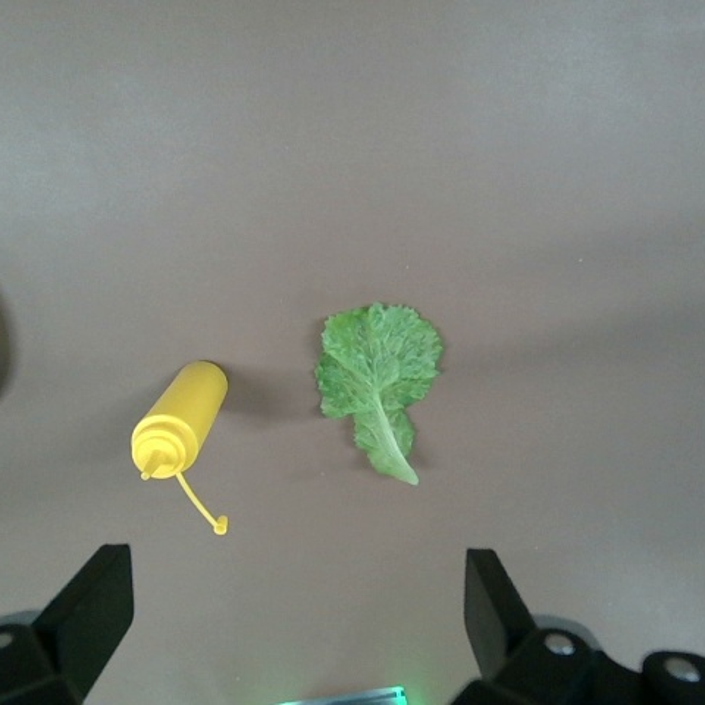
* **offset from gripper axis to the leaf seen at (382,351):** Right: 51 mm, then up: 22 mm
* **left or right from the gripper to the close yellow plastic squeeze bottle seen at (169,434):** Left
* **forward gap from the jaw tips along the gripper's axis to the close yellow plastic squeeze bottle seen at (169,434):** 216 mm
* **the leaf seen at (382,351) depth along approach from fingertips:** 353 mm
